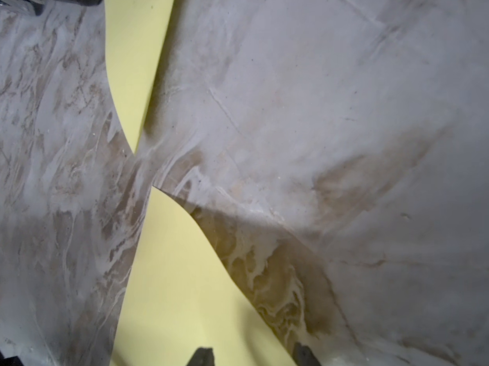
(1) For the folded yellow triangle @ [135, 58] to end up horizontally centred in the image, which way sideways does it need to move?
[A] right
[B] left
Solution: [A]
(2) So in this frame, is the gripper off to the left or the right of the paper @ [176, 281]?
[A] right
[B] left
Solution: [A]
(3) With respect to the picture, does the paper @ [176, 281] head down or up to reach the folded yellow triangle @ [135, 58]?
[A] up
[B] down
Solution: [A]
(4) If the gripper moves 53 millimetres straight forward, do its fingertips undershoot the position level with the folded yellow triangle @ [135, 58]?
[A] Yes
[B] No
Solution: [A]
